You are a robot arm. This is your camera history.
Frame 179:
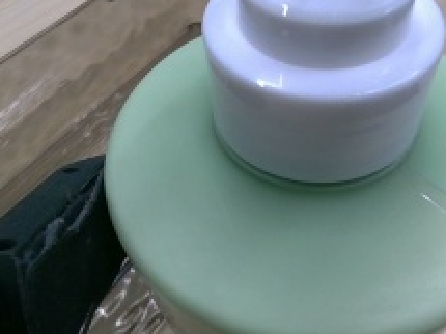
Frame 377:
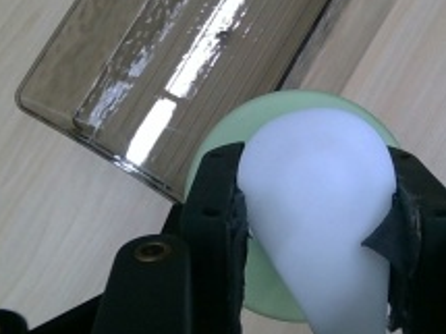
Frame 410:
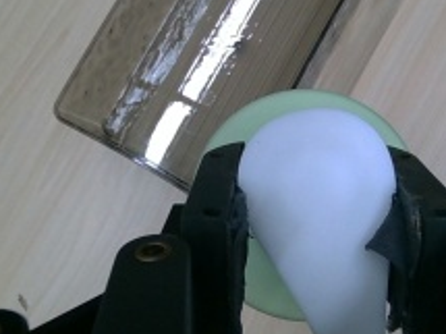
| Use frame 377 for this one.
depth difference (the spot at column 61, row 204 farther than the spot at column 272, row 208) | 11.5 inches. |
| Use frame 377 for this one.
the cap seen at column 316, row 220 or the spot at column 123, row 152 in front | The cap seen at column 316, row 220. |
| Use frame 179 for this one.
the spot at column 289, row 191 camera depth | 2.8 inches. |
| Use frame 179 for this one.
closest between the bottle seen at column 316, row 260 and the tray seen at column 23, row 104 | The bottle. |
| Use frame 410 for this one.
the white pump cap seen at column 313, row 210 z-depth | 3.5 inches. |
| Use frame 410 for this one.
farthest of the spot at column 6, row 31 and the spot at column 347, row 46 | The spot at column 6, row 31. |
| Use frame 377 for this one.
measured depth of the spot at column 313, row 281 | 3.5 inches. |
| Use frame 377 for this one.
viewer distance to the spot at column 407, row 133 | 13.5 inches. |
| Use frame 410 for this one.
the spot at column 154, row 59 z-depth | 16.4 inches. |
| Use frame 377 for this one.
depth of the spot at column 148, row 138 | 14.8 inches. |
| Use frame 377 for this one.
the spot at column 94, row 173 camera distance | 15.1 inches. |
